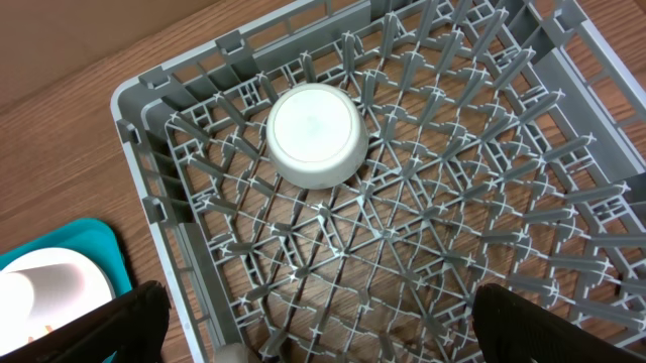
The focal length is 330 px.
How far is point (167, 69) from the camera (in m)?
0.361
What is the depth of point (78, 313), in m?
0.398
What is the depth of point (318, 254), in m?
0.397
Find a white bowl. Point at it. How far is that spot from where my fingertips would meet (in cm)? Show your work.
Where the fingertips would meet: pixel (319, 300), depth ~ 9.5 cm
White bowl: pixel (317, 134), depth ~ 33.4 cm
Forward = object depth - fingertip depth = 33.4 - 9.5 = 23.9 cm
Right of the fingertips ~ -0.2 cm
Down from the fingertips ~ -8.1 cm
Distance = sqrt(forward**2 + right**2 + down**2) = sqrt(23.9**2 + (-0.2)**2 + (-8.1)**2) = 25.2 cm
